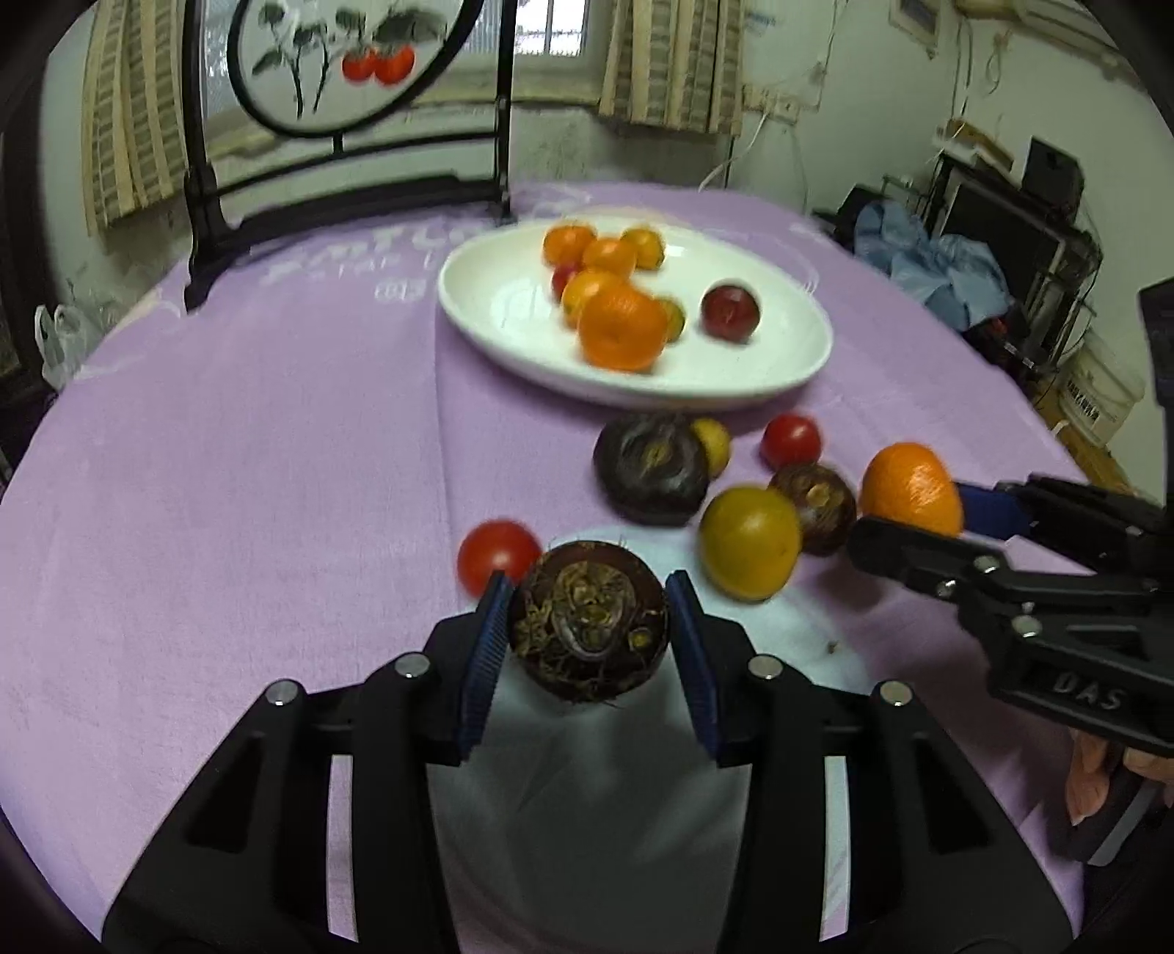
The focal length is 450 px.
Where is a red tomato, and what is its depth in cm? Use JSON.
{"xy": [499, 544], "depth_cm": 13.9}
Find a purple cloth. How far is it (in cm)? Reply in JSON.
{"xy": [254, 488], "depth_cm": 16.6}
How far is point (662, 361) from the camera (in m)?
0.251
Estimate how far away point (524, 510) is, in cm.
17.6
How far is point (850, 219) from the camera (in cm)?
90.2
